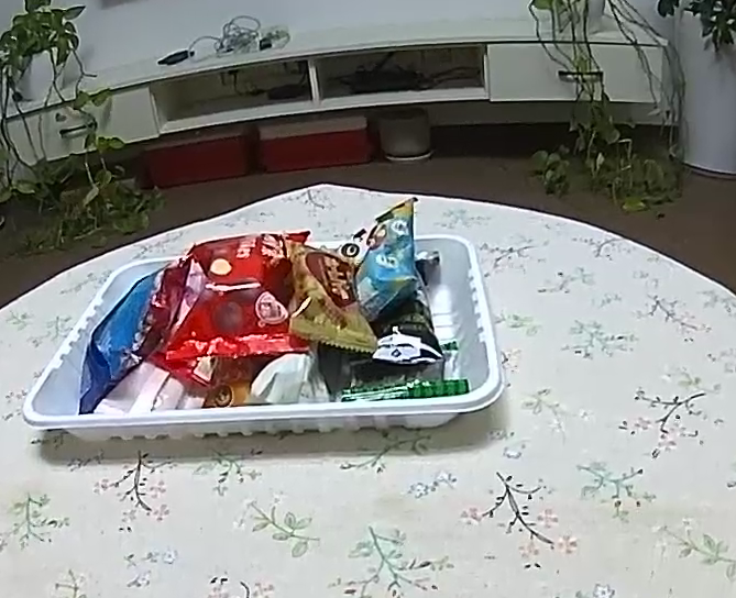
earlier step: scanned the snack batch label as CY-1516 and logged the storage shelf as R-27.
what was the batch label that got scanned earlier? the batch label was CY-1516.
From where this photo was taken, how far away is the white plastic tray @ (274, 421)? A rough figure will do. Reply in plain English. The white plastic tray @ (274, 421) sits about 35 centimetres away.
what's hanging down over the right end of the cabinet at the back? it's a trailing plant with green leaves.
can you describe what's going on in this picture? a round-looking table with a floral cloth has a white tray of colourful packets on it. behind it there's a long low white cabinet with cables on top, and trailing green plants on both sides.
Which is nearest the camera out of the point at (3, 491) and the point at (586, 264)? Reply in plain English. That's the point at (3, 491).
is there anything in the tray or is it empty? it's got a pile of wrapped packets in it.
